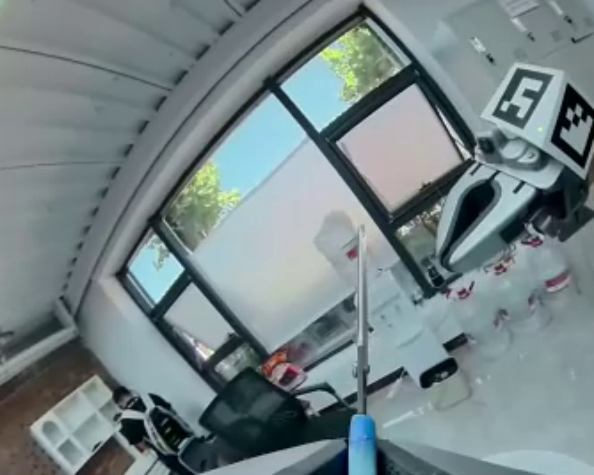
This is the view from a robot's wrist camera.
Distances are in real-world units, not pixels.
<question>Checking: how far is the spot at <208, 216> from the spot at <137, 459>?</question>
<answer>about 320.7 cm</answer>
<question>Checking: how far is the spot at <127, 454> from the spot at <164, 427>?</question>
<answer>about 146.5 cm</answer>
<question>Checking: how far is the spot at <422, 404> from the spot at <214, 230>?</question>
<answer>about 254.4 cm</answer>
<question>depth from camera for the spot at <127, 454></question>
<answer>about 262.4 cm</answer>
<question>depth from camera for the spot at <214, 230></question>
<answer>about 287.3 cm</answer>
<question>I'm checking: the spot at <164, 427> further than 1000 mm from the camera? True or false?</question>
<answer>true</answer>
